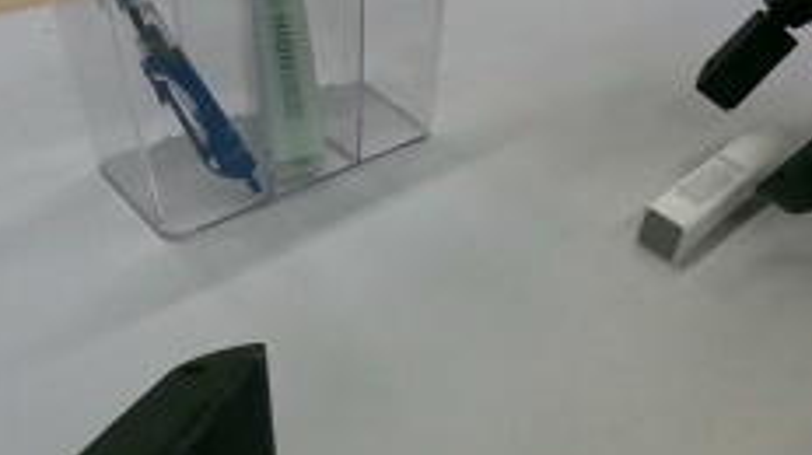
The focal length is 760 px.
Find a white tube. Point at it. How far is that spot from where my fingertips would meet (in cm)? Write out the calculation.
Where the fingertips would meet: at (554, 383), depth: about 11.4 cm
White tube: at (708, 190), depth: about 30.2 cm
Ahead = object depth - fingertip depth = 30.2 - 11.4 = 18.8 cm
Right of the fingertips: about 7.7 cm
Down from the fingertips: about -6.4 cm
Total distance = sqrt(ahead^2 + right^2 + down^2) = sqrt(18.8^2 + 7.7^2 + (-6.4)^2) = 21.3 cm
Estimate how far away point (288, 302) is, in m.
0.259
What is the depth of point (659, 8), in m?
0.469
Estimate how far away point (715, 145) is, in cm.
36.7
